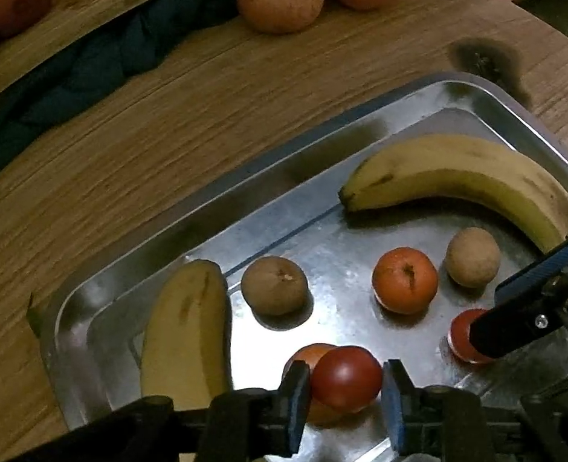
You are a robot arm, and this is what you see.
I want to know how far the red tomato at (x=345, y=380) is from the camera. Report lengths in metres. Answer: Around 0.145 metres
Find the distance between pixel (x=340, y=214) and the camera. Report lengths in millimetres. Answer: Around 233 millimetres
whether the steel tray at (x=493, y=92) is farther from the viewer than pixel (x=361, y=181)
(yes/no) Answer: Yes
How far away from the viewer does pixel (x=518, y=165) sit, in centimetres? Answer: Around 20.1 centimetres
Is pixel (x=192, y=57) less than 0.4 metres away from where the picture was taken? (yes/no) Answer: Yes
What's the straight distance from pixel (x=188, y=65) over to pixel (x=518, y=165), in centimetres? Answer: Around 23.8 centimetres
